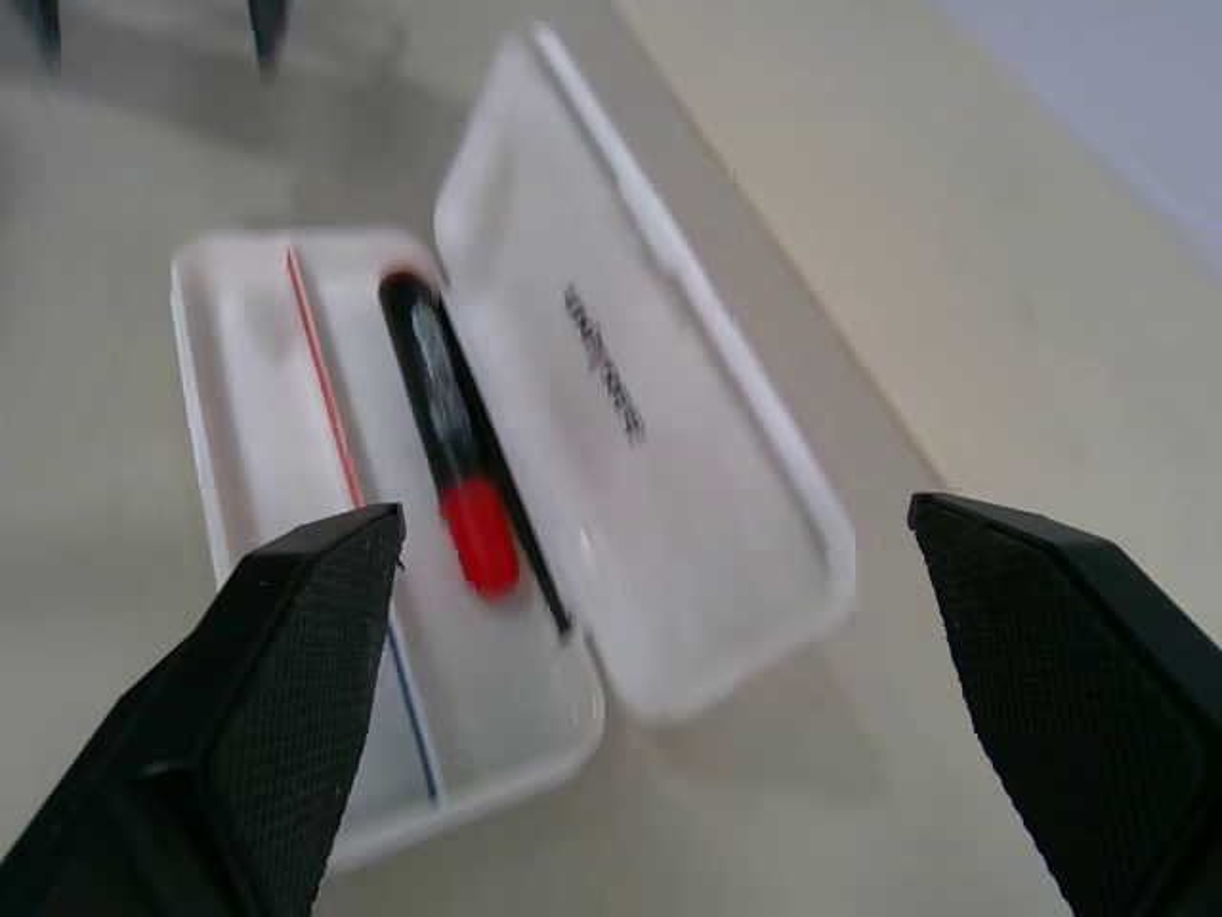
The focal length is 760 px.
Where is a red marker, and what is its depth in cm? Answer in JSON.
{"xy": [472, 511], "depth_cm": 22.9}
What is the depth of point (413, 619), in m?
0.214
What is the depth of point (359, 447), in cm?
24.2
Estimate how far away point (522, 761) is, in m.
0.197
